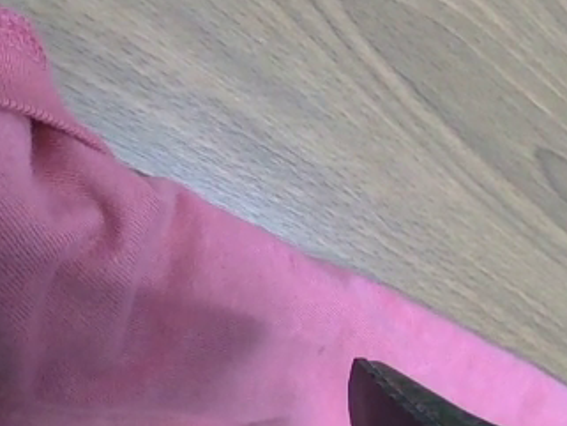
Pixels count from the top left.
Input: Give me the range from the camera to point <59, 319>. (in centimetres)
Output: 13.6
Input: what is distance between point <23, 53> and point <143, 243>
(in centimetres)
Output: 4.4
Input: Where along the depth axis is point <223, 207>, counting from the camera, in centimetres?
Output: 17.4
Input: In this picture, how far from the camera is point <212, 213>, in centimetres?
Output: 16.5
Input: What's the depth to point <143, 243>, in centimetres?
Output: 14.6
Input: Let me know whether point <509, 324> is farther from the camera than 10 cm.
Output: Yes.
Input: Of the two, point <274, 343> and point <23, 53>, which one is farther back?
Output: point <274, 343>
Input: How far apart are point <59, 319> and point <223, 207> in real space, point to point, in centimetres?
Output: 5.4
